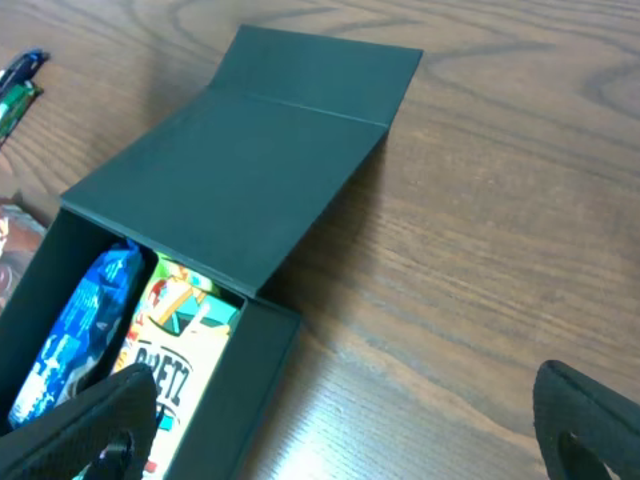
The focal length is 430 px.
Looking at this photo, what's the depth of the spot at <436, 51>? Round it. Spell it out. thirty-six centimetres
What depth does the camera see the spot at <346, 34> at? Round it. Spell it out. forty centimetres
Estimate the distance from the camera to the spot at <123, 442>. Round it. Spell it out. eight centimetres
